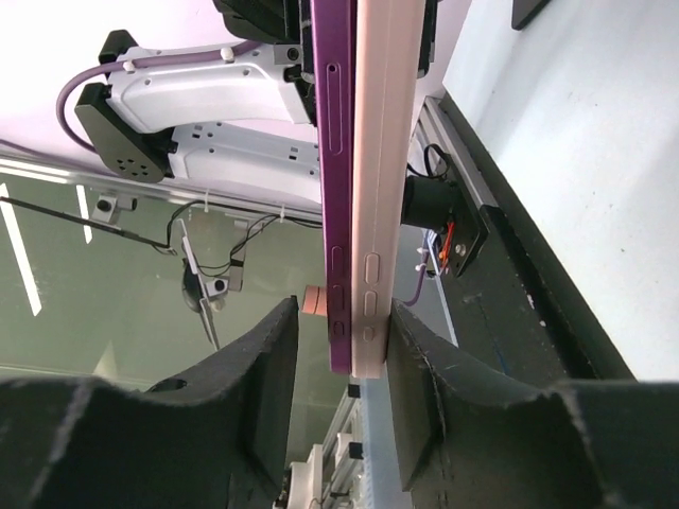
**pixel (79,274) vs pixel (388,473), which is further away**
pixel (79,274)

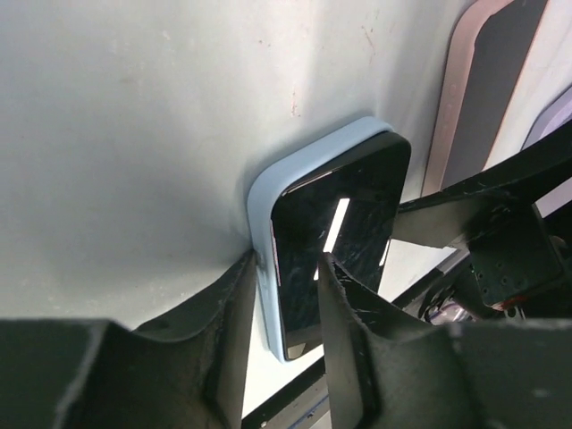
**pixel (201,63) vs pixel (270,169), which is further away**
pixel (270,169)

